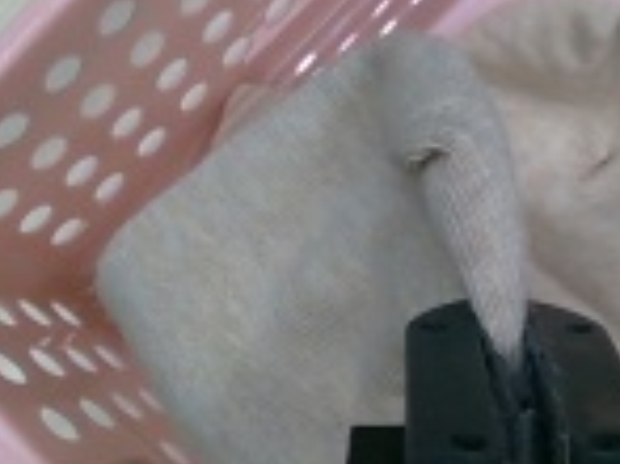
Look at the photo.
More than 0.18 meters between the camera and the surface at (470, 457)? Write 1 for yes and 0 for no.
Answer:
0
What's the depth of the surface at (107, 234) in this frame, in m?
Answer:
0.247 meters.
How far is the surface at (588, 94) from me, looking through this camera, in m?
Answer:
0.215 meters.
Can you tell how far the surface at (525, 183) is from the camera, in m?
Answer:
0.219 meters.
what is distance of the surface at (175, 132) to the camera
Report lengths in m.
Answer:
0.238 meters.
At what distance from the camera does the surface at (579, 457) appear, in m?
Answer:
0.076 meters.
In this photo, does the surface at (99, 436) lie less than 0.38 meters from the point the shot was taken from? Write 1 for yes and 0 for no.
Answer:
1
